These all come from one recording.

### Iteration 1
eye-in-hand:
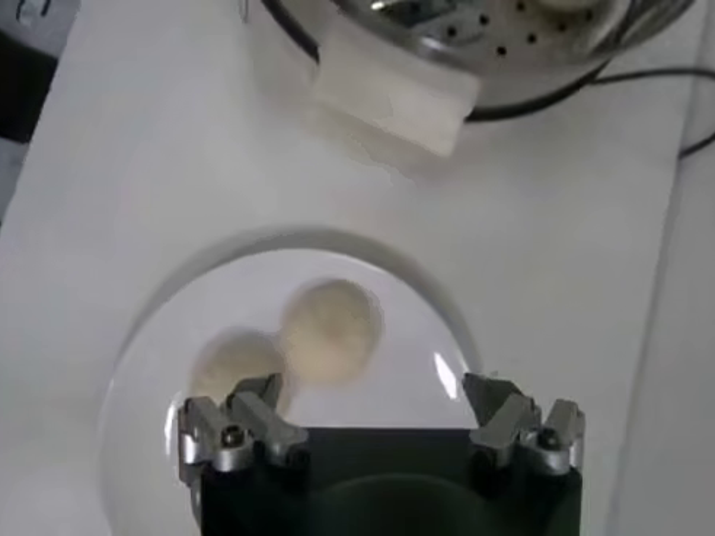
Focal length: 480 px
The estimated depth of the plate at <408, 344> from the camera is 40.6 cm.
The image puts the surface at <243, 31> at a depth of 41.9 cm.
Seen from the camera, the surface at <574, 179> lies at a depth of 45.9 cm.

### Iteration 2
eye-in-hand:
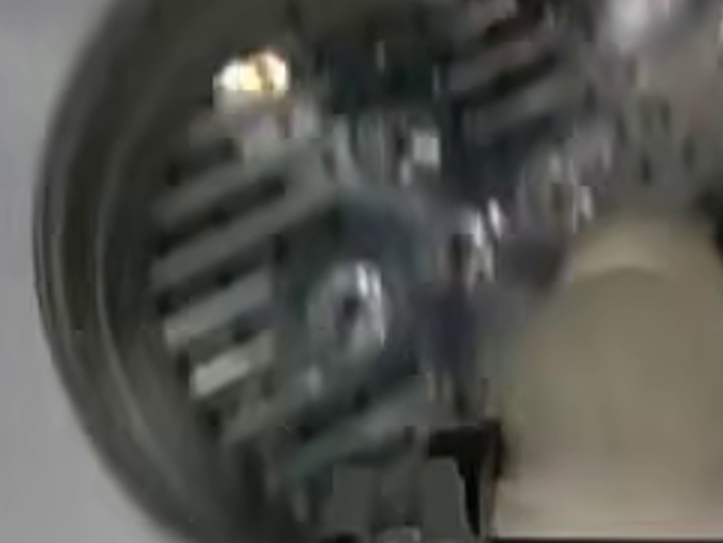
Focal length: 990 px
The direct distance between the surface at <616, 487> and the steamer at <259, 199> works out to 24.0 cm.

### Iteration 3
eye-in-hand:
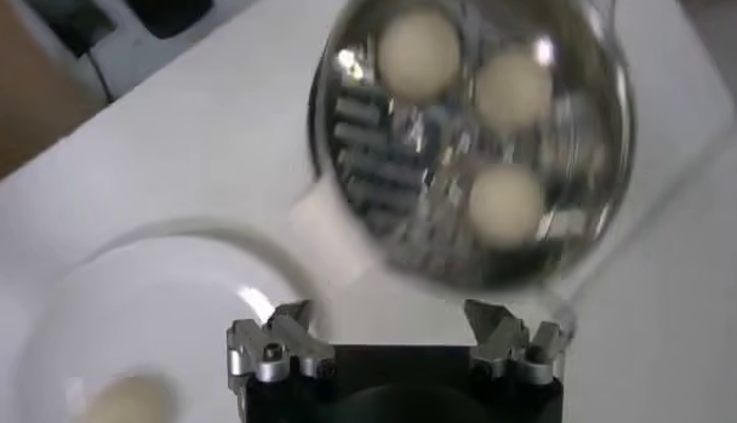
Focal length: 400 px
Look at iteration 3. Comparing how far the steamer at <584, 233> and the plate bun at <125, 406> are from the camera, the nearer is the steamer.
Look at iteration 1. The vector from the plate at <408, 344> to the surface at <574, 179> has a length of 22.9 cm.
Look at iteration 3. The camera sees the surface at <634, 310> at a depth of 61.9 cm.
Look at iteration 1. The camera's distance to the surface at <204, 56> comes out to 41.3 cm.
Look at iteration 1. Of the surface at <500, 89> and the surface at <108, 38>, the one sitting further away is the surface at <108, 38>.
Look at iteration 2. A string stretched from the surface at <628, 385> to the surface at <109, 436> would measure 19.8 cm.
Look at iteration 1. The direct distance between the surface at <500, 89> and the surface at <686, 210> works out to 34.1 cm.
